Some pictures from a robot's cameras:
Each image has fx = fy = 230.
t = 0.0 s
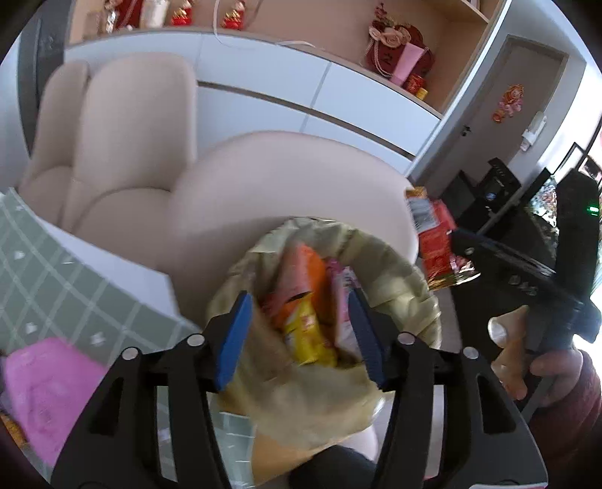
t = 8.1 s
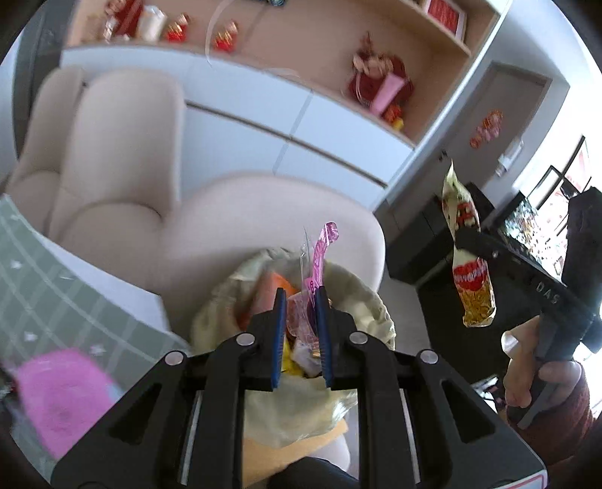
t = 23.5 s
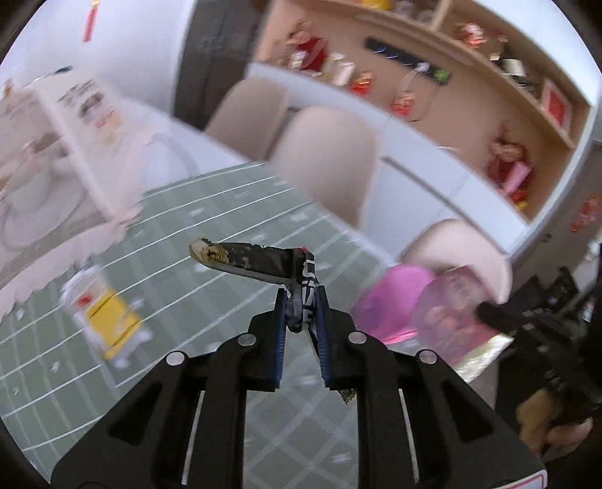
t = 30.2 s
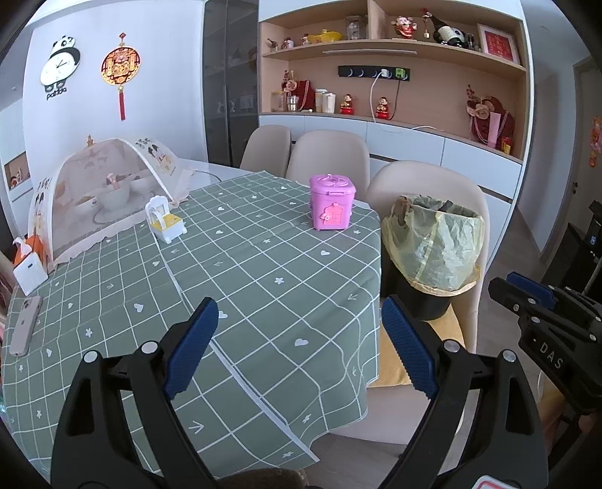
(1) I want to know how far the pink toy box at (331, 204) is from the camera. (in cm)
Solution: 41.6 centimetres
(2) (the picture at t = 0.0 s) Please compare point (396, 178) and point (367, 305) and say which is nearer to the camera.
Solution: point (367, 305)
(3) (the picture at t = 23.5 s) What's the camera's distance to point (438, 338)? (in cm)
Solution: 14.9 centimetres
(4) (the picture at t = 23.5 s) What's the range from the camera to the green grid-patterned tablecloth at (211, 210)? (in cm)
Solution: 35.0 centimetres
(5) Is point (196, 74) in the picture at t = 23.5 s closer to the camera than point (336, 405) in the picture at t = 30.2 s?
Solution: no
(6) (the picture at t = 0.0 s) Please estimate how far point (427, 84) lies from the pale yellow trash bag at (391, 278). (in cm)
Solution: 87.0 centimetres
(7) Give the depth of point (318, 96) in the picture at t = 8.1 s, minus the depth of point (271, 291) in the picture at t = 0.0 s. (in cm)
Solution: 38.8 centimetres
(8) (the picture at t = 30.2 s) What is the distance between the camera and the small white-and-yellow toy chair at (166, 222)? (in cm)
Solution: 41.9 centimetres
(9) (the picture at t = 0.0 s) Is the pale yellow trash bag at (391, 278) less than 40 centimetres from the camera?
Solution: yes
